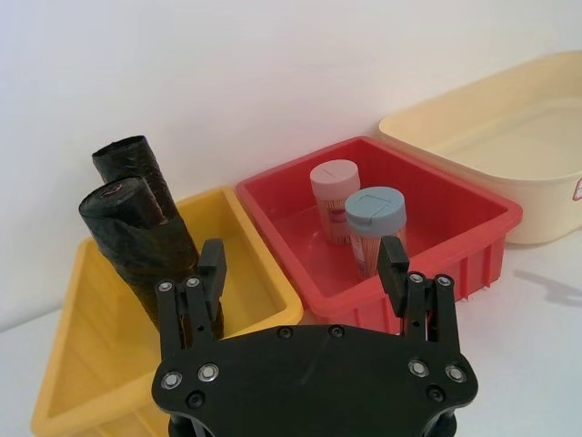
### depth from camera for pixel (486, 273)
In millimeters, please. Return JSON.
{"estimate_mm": 316}

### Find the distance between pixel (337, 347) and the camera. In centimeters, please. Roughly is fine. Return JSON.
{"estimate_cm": 11}

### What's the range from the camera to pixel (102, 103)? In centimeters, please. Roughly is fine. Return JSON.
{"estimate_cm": 34}

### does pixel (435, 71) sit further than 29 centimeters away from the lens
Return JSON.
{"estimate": true}

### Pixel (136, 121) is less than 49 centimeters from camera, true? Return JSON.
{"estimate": true}

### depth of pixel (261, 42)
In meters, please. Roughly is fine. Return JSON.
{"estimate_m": 0.38}

